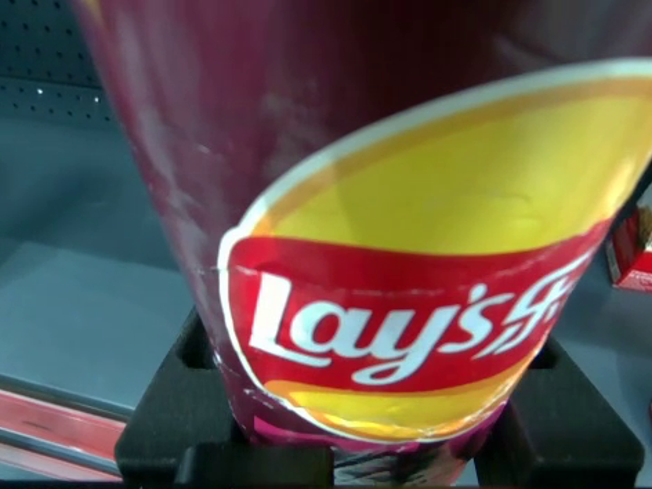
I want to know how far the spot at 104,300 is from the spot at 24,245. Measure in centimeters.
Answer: 10.6
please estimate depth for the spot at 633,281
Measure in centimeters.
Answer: 33.6
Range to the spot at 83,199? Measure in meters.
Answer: 0.417
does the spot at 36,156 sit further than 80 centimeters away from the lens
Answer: No
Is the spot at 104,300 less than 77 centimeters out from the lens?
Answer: Yes
